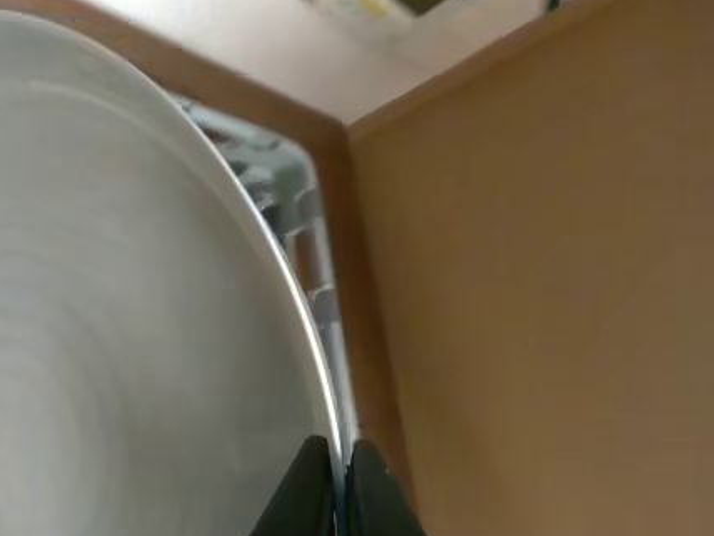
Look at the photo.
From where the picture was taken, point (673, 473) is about 55.2 cm away.
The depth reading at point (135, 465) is 11.6 cm.
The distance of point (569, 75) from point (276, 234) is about 40.4 cm.
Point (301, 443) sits 10.8 cm from the camera.
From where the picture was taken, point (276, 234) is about 52.3 cm away.
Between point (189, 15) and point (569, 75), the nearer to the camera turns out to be point (189, 15).
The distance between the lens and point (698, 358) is 55.2 cm.
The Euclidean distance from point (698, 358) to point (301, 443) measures 57.0 cm.
